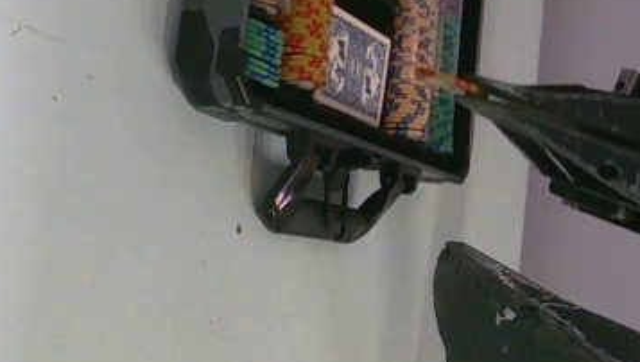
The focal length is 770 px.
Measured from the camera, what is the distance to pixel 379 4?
558 mm

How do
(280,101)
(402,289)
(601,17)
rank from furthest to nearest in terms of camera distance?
(601,17), (402,289), (280,101)

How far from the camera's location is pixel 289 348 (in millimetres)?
524

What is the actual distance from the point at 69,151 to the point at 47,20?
0.200ft

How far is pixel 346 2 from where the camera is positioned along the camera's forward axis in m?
0.519

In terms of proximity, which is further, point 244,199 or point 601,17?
point 601,17

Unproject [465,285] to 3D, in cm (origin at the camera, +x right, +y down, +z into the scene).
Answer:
(2.4, 1.7, 13.3)

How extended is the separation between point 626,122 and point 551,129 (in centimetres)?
3.2

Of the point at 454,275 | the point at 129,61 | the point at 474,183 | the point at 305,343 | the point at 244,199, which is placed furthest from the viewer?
the point at 474,183

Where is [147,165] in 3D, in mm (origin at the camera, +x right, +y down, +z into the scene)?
(-91, -8, 396)

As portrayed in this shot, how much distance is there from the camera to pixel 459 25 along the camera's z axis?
627mm

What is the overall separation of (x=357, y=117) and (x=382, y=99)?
40 millimetres

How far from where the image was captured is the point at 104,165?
370 mm

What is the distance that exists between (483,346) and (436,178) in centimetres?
49.0

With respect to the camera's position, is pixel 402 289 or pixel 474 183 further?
pixel 474 183

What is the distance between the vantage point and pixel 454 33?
0.620 metres

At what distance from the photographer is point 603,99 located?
0.383 m

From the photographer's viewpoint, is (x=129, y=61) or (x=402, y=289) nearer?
(x=129, y=61)

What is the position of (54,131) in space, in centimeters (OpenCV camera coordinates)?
(-12.2, -2.3, 34.2)

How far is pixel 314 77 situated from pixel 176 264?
5.24 inches

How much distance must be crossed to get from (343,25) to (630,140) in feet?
0.663

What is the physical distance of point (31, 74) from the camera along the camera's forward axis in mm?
329

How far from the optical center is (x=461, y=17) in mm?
634
